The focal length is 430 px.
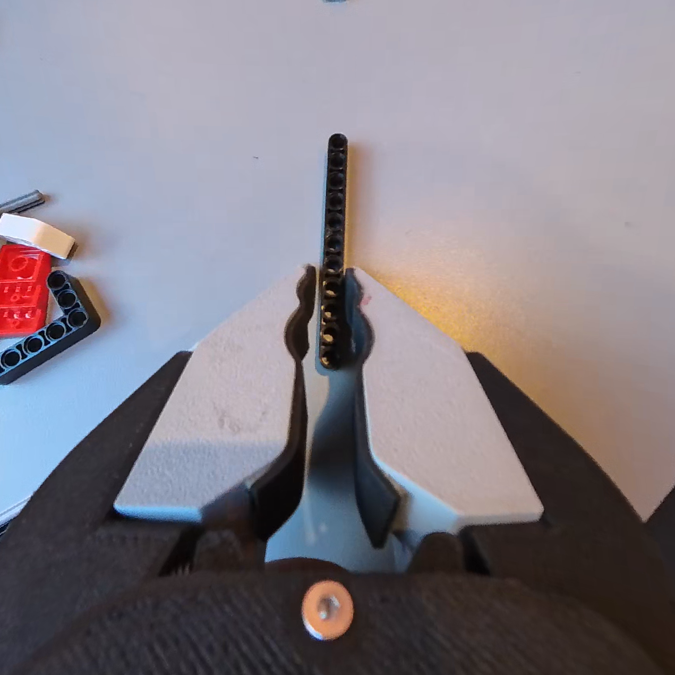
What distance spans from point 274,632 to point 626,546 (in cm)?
4.9

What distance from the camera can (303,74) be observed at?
0.168 metres

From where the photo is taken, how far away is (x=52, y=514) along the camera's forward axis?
2.55 inches

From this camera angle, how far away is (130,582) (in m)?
0.057

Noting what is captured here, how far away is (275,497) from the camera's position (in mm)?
73

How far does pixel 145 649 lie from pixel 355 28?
0.682 ft

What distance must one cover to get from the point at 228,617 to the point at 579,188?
0.176 m

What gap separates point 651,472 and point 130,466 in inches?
6.13

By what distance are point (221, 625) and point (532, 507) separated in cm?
4.6

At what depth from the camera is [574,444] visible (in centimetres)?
7.6

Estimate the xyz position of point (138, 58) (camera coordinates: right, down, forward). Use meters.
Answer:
(-0.083, -0.116, 0.169)

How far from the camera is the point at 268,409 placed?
0.082m

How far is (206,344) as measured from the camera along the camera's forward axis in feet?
0.319

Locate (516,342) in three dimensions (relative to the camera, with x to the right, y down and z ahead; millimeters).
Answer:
(62, 1, 151)

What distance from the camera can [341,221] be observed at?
0.488 feet

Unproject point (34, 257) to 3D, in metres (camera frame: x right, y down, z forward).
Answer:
(-0.109, -0.029, 0.151)

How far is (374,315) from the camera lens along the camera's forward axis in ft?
0.349
